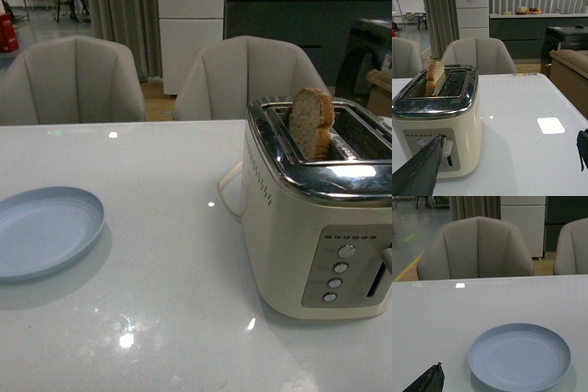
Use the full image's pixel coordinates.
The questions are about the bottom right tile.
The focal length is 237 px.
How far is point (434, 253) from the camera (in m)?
0.964
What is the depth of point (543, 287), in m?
0.773
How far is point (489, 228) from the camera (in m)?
0.994
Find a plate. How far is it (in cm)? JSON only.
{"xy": [520, 356], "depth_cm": 47.7}
